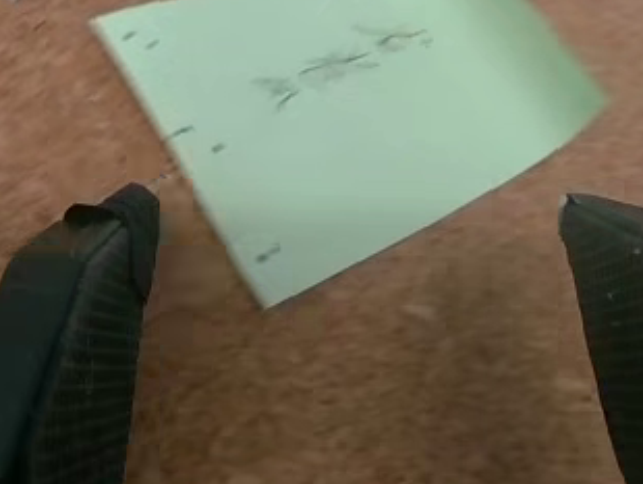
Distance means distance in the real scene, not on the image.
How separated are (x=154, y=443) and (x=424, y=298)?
0.146 feet

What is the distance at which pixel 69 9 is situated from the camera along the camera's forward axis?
0.121 metres

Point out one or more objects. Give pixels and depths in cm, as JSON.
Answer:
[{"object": "green note", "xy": [345, 115], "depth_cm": 13.1}]

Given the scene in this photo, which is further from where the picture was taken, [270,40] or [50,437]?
[270,40]

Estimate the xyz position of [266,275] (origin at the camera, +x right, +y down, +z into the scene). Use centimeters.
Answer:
(-0.8, 0.4, 11.4)

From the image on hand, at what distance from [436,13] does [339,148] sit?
0.040 meters

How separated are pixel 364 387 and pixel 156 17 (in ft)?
0.213

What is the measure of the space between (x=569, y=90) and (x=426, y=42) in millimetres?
30

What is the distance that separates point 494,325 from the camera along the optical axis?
0.125 m

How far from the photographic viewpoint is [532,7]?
0.160 m

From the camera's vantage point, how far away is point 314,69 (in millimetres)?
133

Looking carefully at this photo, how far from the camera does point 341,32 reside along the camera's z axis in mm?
139

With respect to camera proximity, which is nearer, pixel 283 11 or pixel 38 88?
pixel 38 88

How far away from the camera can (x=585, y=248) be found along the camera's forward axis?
0.350 feet

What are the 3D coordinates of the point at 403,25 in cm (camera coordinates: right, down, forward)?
(1.5, -3.9, 14.5)

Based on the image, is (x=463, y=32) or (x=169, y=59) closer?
(x=169, y=59)

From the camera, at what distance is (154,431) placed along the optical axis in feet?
0.329

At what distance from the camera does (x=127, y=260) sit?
9.9cm
